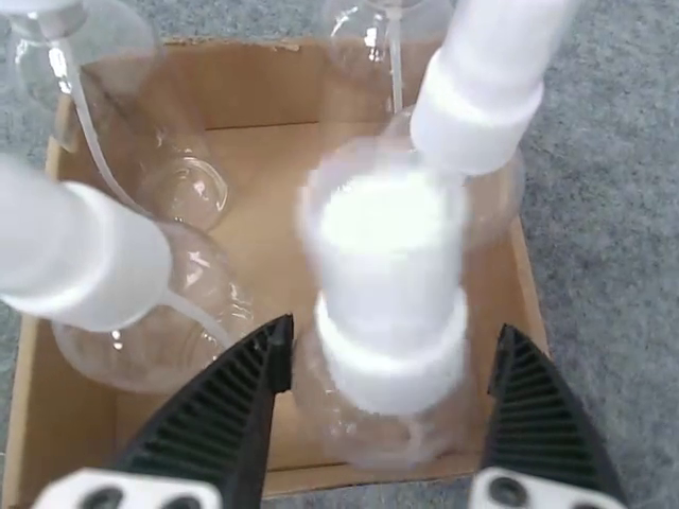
distance from camera to pixel (645,469)?
a) 40.2 cm
b) 8.7 cm
c) 18.7 cm
c

Looking at this photo, what's the depth of pixel (523,285)?
a) 29.6 cm
b) 9.7 cm
c) 16.9 cm
c

Assess if pixel (243,55) is at a larger distance from the camera than pixel (613,117).
a) Yes
b) No
b

For this image, determine the depth of pixel (169,435).
a) 33.5 cm
b) 17.2 cm
c) 4.5 cm
d) 8.8 cm
d

